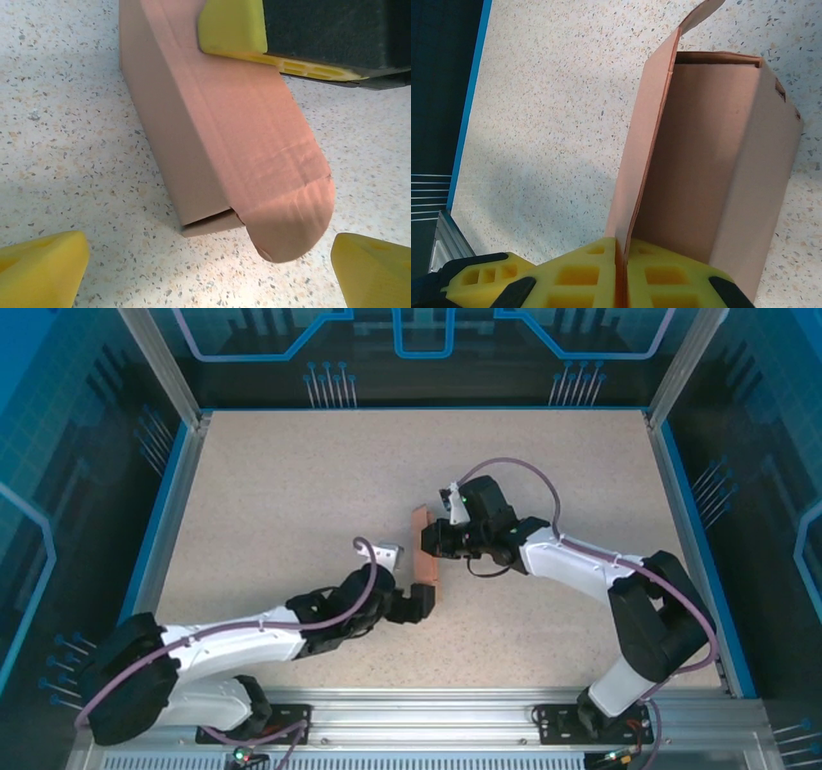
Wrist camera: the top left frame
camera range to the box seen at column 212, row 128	10.0 cm
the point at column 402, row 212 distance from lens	27.2 cm
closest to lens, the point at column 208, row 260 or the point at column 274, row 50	the point at column 274, row 50
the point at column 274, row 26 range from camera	7.6 cm
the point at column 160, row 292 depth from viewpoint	16.6 cm
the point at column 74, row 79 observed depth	19.9 cm
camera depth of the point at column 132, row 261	16.6 cm
